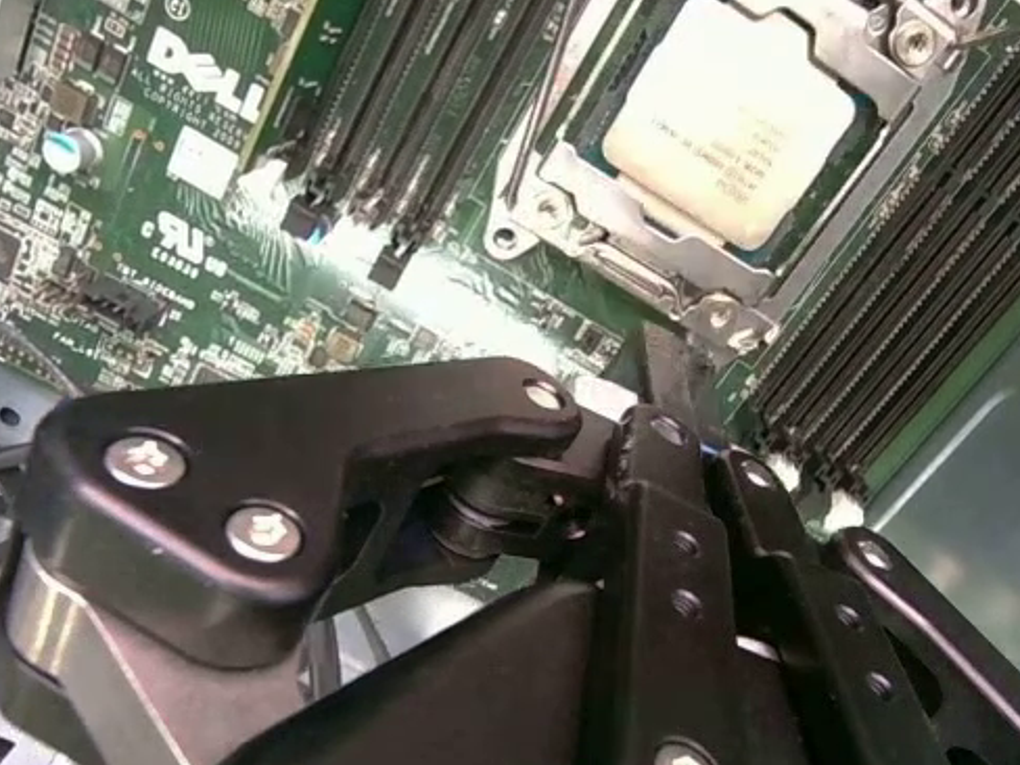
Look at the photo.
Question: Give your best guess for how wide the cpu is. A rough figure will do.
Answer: Around 0.04 m across.

